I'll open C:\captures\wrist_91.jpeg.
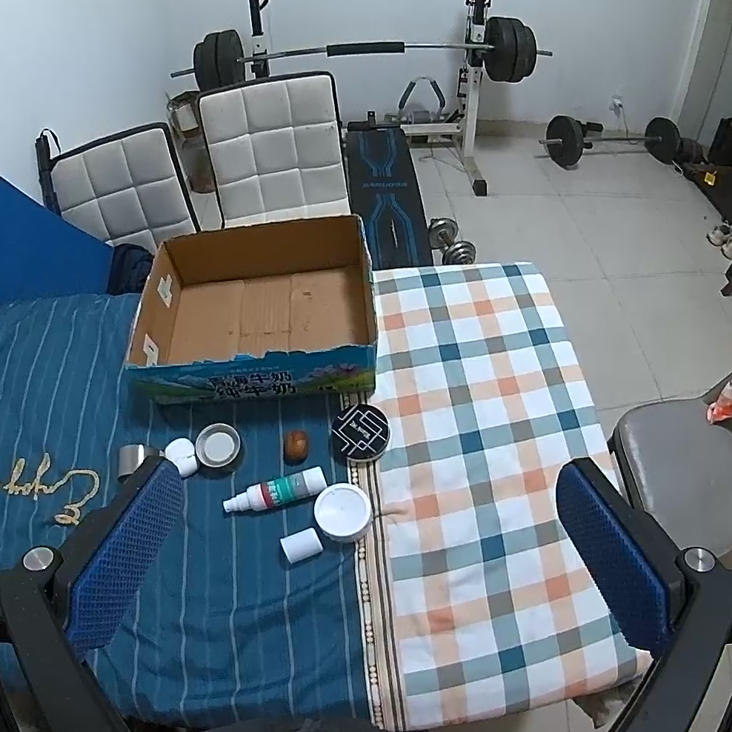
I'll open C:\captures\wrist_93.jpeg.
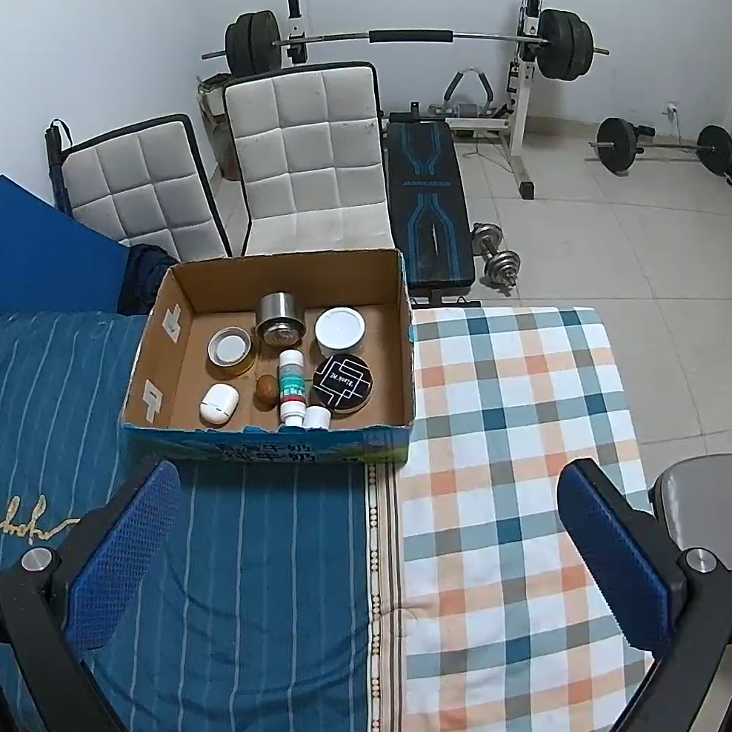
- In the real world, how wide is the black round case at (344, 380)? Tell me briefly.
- The real-world width of the black round case at (344, 380) is close to 2.9 inches.
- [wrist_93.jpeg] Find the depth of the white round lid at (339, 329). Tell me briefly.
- Looking through the camera, the white round lid at (339, 329) is about 23.5 inches away.
